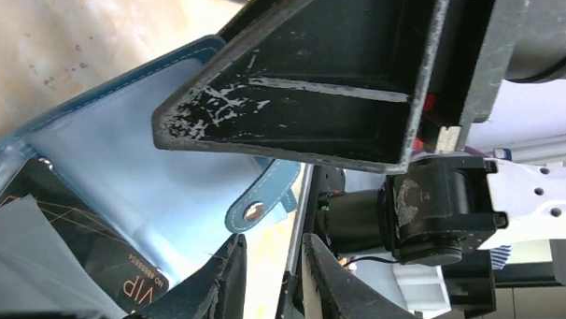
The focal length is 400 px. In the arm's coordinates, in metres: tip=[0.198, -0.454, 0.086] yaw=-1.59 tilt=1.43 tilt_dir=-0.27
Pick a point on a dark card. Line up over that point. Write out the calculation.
Dark card: pixel (119, 268)
Going straight down, the gripper lands at: (138, 262)
Offset right in the picture ≈ -0.009 m
Offset up in the picture ≈ -0.005 m
Picture right, in the arm's axes = (cos(yaw), sin(yaw)) = (cos(-1.59), sin(-1.59)) = (-0.019, -1.000)
Picture up, in the arm's axes = (-sin(yaw), cos(yaw)) = (1.000, -0.019)
Move = offset right × picture right + offset up × picture up = -0.009 × (-0.019, -1.000) + (-0.005) × (1.000, -0.019) = (-0.005, 0.009) m
Goal = tip + move = (0.198, -0.454) + (-0.005, 0.009) = (0.193, -0.445) m
Length of the move = √((-0.005)² + 0.009²) = 0.010 m
Lined up to begin with (within 0.02 m)? 0.010 < 0.02, so yes
